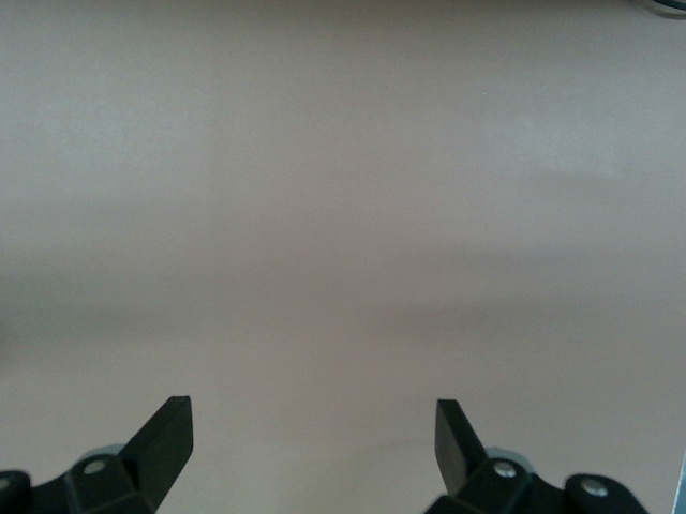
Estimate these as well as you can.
viewer distance to pixel <564, 129> = 557 mm
pixel <202, 404> range from camera = 597 mm
pixel <304, 252> distance to camera = 565 mm
